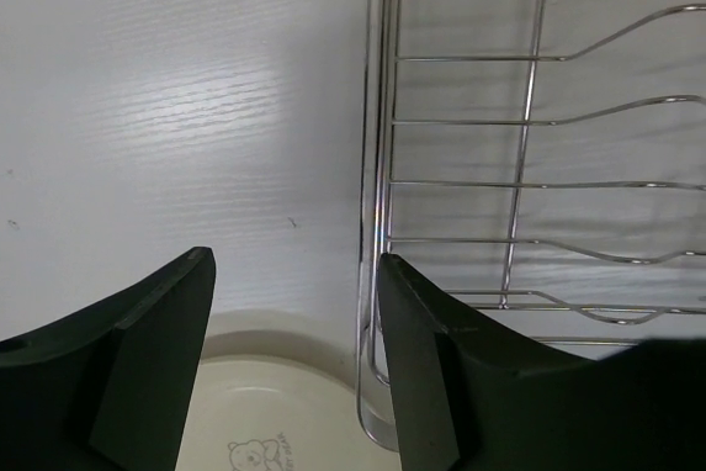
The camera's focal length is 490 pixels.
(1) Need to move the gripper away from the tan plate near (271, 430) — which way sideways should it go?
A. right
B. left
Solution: A.
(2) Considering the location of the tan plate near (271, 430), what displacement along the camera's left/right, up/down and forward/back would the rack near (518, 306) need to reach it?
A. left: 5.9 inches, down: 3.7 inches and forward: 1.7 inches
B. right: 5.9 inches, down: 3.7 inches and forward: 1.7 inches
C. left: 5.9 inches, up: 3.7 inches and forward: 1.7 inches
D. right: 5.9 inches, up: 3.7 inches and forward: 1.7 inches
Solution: A.
